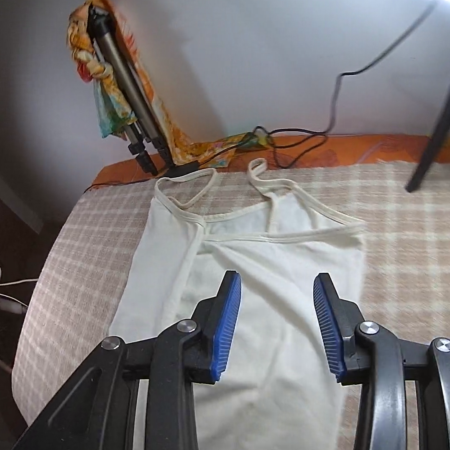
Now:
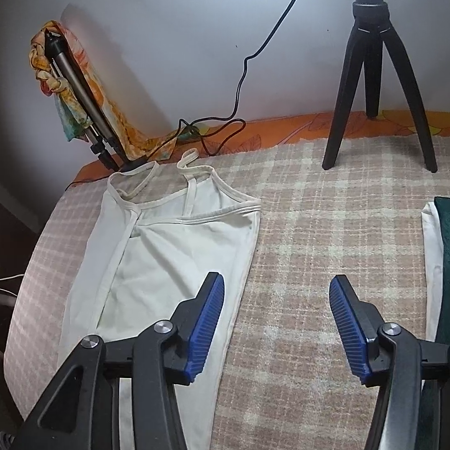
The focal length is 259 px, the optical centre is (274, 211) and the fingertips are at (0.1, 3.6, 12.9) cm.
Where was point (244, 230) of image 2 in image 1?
[351, 251]
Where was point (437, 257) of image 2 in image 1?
out of view
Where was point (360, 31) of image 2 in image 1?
out of view
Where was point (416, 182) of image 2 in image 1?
out of view
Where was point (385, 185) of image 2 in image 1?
out of view
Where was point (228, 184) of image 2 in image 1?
[320, 202]
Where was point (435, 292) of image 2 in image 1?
out of view
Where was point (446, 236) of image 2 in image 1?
out of view
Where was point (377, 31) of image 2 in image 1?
out of view
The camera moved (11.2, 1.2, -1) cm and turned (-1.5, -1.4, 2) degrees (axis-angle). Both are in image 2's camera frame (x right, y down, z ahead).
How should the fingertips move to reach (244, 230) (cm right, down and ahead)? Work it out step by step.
In image 1: (351, 251)
Lens distortion: small
With the camera's turn undone = (351, 251) rotated by (1.5, 1.4, -2) degrees = (359, 242)
Shift in x = 359 - 244 = 115 px
Pixels from centre = 359 - 274 = 85 px
Depth = (focal length × move right - pixels from centre × move ahead) / shift = (259 × 11.2 - 85 × (-1)) / 115 = (2900.8 - (-85)) / 115 = 2985.8 / 115 = 26.0 cm
Right of the camera = (x - centre x) × depth / focal length = (244 - 274) × 26.0 / 259 = -3.0 cm
Down from the camera = (y - centre y) × depth / focal length = (230 - 211) × 26.0 / 259 = 1.9 cm
Offset = (right, down, depth) - fingertips = (-3.0, 1.9, 26.0) - (0.1, 3.6, 12.9) = (-3.1, -1.7, 13.1) cm
If I closed now, would that point be between the fingertips? no
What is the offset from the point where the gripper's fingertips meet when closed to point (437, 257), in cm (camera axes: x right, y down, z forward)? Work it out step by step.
In image 1: out of view, so can't triangulate
Estimated depth ≈ 17.8 cm
Right of the camera ≈ 13.3 cm
Down from the camera ≈ 3.8 cm
Offset = (right, down, depth) - fingertips = (13.3, 3.8, 17.8) - (0.1, 3.6, 12.9) = (13.2, 0.2, 4.9) cm
If I closed now, would that point be between the fingertips? no
